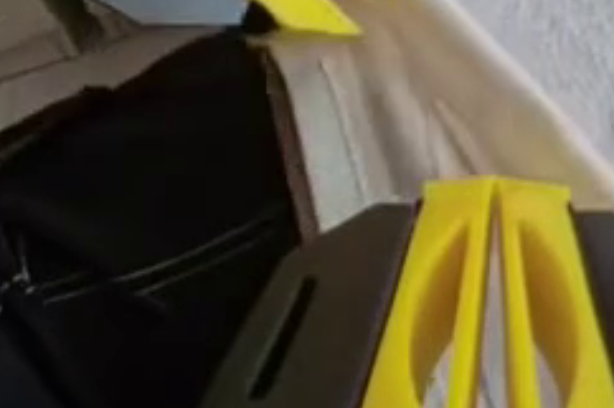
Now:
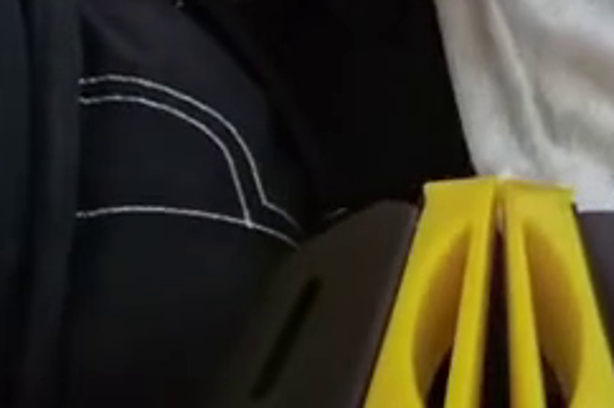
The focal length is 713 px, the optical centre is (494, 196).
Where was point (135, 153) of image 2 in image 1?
out of view
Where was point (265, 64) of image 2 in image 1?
out of view
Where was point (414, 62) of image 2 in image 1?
out of view
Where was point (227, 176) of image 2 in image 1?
out of view
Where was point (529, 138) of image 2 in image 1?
out of view
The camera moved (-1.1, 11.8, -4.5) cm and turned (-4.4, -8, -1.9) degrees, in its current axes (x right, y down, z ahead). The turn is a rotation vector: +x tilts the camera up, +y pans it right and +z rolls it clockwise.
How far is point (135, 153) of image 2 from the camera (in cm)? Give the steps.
Match in image 1: out of view, so can't triangulate
Estimated depth ~ 23.1 cm
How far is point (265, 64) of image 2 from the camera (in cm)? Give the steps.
Match in image 1: out of view, so can't triangulate
Estimated depth ~ 31.0 cm
